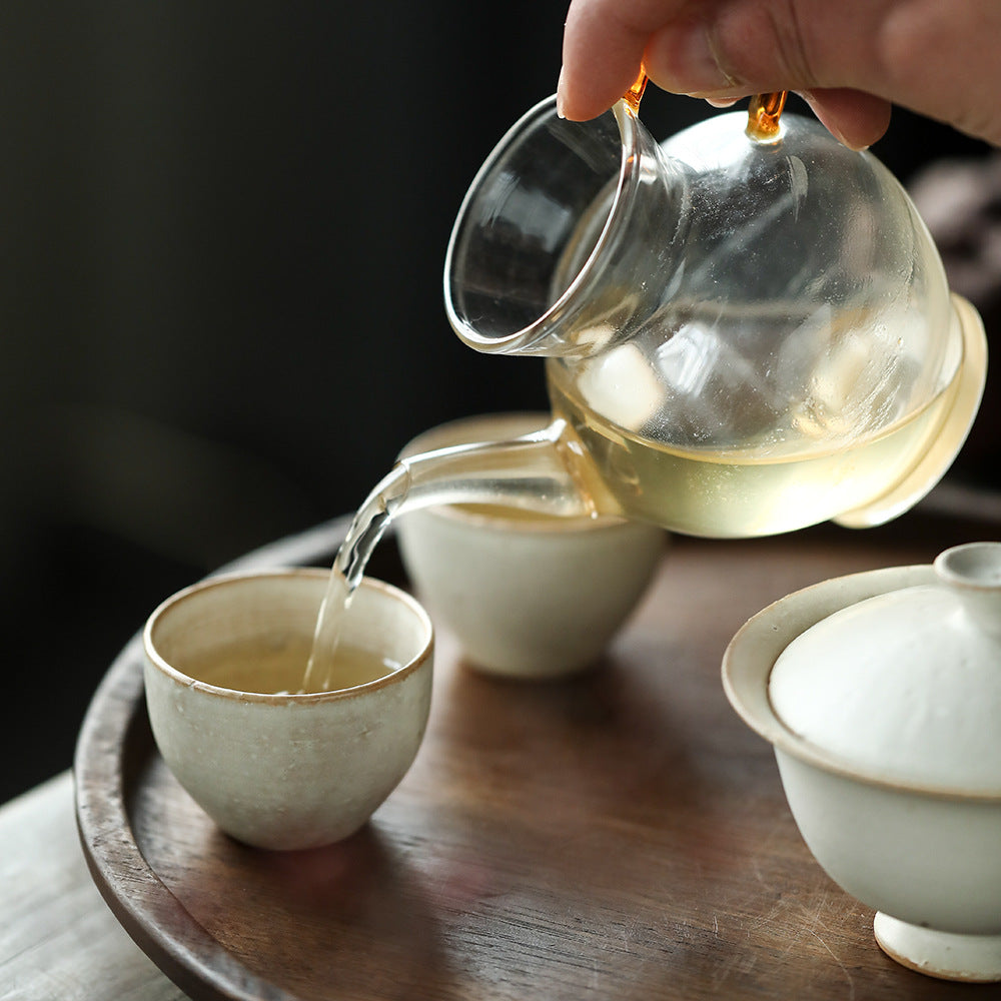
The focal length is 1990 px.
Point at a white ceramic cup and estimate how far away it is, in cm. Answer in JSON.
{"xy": [287, 734], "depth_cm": 45.2}
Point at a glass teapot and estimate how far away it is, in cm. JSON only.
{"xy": [709, 327], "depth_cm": 44.3}
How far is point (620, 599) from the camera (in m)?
0.562
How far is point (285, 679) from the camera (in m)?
0.515
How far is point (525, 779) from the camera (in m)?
0.516
